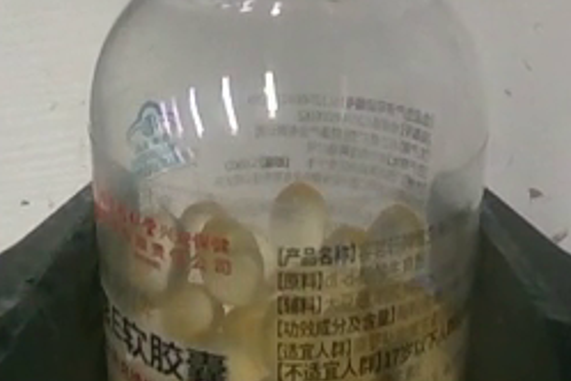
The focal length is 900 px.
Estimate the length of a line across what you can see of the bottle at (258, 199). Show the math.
Physical span: about 4.6 cm
Endpoints: (97, 199), (478, 199)
Apparent span = 478 - 97 = 381 px
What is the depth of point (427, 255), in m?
0.103
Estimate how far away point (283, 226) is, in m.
0.097
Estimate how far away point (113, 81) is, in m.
0.105
